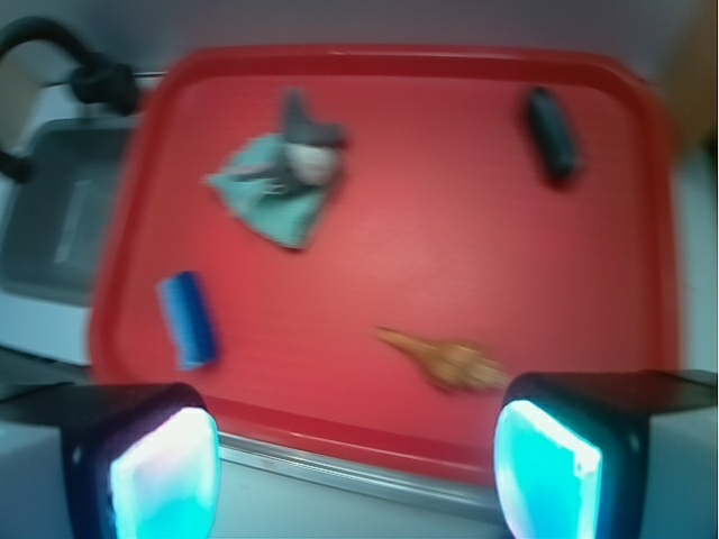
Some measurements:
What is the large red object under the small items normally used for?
It is a tray, normally used for holding or carrying things.

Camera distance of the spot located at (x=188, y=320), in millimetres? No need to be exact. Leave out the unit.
302

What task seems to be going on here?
Picking up or sorting small objects

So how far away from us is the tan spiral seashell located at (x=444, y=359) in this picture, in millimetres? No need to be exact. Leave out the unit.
281

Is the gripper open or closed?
Open, with its fingers wide apart

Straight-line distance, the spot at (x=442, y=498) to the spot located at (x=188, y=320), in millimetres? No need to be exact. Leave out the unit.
239

